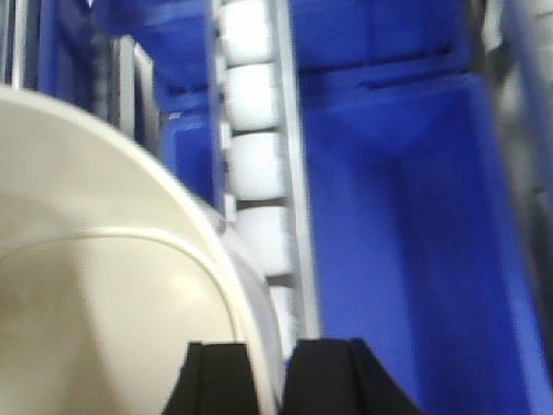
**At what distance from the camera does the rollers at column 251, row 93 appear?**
around 29.1 centimetres

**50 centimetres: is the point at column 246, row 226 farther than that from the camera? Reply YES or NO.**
NO

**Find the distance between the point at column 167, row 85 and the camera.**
around 72.5 centimetres

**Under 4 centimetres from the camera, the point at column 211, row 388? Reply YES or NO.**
NO

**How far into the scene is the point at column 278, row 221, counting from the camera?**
around 27.2 centimetres

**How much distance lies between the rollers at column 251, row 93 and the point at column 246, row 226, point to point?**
around 6.3 centimetres

